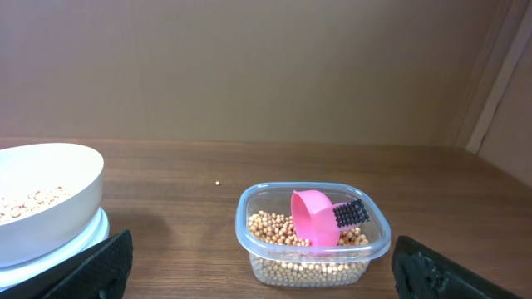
Current distance from fingertips to the white bowl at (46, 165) (metres)? Answer in JSON.
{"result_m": 0.378}
How much left-right adjustment before the fingers are lined up with the pink scoop (metres)? Answer in JSON. Positive means right.
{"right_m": 0.049}
